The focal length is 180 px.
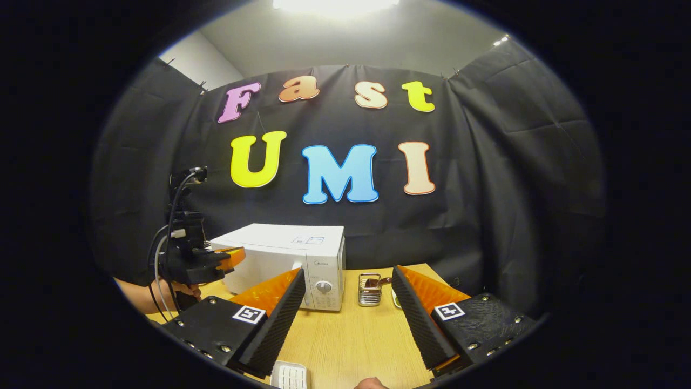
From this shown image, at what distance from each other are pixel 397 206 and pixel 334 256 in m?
0.489

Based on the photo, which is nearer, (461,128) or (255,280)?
(255,280)

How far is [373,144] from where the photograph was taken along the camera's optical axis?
80.0cm

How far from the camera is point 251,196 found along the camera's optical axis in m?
0.756

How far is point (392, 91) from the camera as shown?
32.29 inches

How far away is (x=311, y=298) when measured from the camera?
39.6cm

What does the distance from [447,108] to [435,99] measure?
9.9 centimetres

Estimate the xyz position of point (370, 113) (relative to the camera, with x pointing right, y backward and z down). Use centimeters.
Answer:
(11.9, -80.8, -51.1)

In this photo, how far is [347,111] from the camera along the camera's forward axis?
2.635 feet

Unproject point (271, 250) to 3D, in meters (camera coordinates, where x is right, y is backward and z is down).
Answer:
(-0.197, -0.396, 0.153)

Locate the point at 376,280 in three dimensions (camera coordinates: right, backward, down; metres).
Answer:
(0.083, -0.450, 0.275)

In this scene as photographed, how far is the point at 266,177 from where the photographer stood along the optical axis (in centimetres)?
75.6

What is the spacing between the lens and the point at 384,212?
2.568 feet

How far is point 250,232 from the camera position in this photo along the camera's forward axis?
0.563 meters

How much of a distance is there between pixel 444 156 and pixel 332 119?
2.058ft

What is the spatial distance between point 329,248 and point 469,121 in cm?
104.7

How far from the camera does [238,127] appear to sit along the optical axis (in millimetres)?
752

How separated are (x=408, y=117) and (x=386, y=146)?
259mm

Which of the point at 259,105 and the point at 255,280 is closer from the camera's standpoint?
the point at 255,280

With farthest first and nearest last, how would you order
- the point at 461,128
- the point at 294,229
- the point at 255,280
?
1. the point at 461,128
2. the point at 294,229
3. the point at 255,280

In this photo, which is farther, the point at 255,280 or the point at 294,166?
the point at 294,166

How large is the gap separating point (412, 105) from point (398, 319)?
3.664 ft

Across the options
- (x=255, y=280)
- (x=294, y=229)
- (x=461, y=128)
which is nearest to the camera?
(x=255, y=280)
